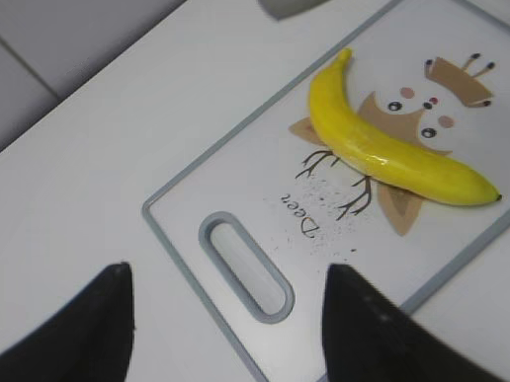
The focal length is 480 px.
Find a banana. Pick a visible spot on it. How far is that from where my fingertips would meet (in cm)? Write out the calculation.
Where the fingertips would meet: at (227, 301), depth ~ 12.0 cm
Banana: at (438, 178), depth ~ 37.3 cm
Forward = object depth - fingertip depth = 37.3 - 12.0 = 25.3 cm
Right of the fingertips ~ 16.6 cm
Down from the fingertips ~ -2.7 cm
Total distance = sqrt(forward**2 + right**2 + down**2) = sqrt(25.3**2 + 16.6**2 + (-2.7)**2) = 30.4 cm
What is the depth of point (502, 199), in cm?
38.5
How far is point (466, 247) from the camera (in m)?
0.38
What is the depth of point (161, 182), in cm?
48.6
